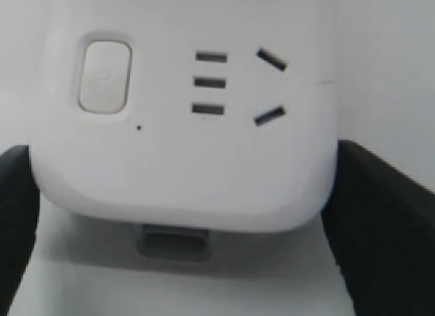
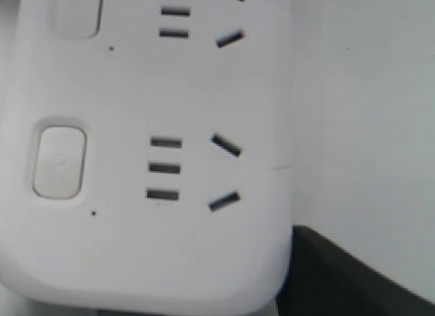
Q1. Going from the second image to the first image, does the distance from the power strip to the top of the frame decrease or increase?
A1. Decrease

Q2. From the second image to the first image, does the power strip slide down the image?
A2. No

